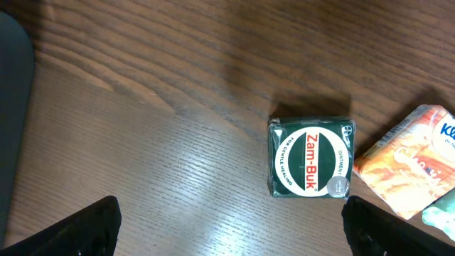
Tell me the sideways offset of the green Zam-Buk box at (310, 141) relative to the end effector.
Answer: Right: 0.061 metres
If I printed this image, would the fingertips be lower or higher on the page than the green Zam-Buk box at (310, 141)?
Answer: Lower
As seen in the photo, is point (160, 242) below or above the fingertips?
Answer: Below
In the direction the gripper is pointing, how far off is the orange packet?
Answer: Approximately 0.066 metres
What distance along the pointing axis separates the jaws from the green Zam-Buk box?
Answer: Approximately 0.080 metres
